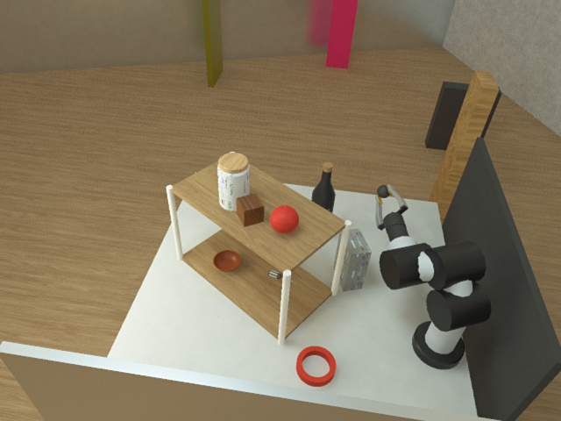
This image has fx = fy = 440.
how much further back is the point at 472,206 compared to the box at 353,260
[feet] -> 0.7
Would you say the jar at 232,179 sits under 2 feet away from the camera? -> no
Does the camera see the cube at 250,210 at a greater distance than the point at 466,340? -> no
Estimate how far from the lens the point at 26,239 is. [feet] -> 7.8
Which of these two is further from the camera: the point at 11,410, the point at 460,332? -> point at 11,410
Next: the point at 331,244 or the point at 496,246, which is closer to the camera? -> point at 496,246
